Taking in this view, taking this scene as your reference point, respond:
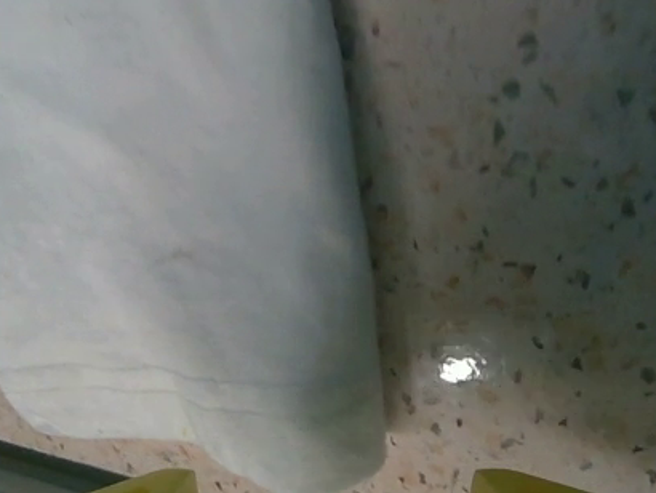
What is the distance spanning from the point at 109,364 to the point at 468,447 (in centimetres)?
8.4

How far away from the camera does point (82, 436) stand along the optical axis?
15.6 centimetres

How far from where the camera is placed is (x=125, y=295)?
138mm

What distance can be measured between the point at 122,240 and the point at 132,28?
4.4 centimetres

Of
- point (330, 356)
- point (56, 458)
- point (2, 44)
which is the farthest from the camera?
point (56, 458)

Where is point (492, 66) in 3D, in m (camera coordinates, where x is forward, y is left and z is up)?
(0.092, -0.024, 0.026)

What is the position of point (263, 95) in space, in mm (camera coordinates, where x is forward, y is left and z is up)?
(110, 11, 26)

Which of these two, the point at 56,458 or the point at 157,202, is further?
the point at 56,458

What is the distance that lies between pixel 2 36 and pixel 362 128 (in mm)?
87

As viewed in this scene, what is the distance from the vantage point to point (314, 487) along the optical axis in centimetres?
11.5

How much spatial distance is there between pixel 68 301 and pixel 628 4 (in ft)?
0.414

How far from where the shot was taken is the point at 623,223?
9.0 centimetres

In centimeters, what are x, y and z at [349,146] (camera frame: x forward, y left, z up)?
(10.5, -0.4, 1.7)

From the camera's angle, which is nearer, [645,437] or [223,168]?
[645,437]

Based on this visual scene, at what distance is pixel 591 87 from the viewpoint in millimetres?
87

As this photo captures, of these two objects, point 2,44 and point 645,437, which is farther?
point 2,44

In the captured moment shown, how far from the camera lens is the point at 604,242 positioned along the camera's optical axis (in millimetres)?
92

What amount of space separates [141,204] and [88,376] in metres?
0.048

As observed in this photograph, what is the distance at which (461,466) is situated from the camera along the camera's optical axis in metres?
0.116

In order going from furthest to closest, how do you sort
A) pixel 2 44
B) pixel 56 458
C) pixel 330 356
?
1. pixel 56 458
2. pixel 2 44
3. pixel 330 356

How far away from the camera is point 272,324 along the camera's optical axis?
0.379 ft

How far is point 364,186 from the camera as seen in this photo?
4.29 inches

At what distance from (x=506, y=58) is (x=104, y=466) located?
15.0 centimetres
